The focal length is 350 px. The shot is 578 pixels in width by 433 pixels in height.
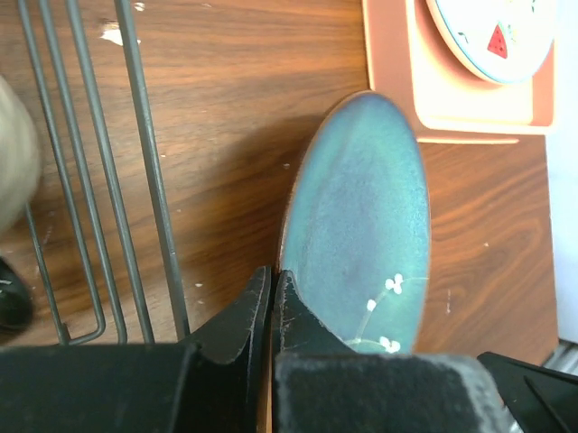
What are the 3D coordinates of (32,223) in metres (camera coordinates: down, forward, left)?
(0.002, 0.168, 0.127)

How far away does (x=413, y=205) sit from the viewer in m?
0.239

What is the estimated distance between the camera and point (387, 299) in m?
0.241

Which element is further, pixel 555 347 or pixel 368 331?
pixel 555 347

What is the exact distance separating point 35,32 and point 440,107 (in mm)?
278

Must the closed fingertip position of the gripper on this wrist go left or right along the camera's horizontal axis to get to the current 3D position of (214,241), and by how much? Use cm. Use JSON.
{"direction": "left", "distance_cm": 4.1}

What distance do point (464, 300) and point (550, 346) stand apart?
0.767 feet

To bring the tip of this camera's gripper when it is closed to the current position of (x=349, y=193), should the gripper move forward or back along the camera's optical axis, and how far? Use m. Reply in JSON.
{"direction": "forward", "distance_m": 0.044}

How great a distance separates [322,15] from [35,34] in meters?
0.175

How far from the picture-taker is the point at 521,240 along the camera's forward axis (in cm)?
41.9

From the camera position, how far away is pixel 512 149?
0.394m

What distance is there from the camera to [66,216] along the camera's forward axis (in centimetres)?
17.6

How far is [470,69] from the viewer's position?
28.8cm

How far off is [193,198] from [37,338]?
10.5 centimetres

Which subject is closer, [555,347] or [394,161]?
[394,161]

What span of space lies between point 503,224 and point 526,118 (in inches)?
4.56

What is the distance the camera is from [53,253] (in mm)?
174

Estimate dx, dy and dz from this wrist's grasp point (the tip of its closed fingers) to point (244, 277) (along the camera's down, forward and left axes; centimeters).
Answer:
(1.3, 8.1, 2.5)

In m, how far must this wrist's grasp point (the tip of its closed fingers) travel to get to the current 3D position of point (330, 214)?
0.051

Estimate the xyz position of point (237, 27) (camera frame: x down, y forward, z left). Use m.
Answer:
(-0.119, 0.216, 0.036)

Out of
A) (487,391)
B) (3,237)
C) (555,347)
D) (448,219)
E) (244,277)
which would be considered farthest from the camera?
(555,347)

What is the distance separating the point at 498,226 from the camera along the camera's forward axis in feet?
1.279

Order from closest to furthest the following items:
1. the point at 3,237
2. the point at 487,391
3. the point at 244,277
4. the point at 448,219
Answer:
the point at 487,391 → the point at 3,237 → the point at 244,277 → the point at 448,219

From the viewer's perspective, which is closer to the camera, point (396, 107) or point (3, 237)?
point (3, 237)

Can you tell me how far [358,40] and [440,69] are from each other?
0.254 ft

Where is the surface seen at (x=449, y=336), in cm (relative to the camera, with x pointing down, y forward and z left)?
(11.9, 35.5, -15.7)

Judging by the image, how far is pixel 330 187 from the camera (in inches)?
7.01
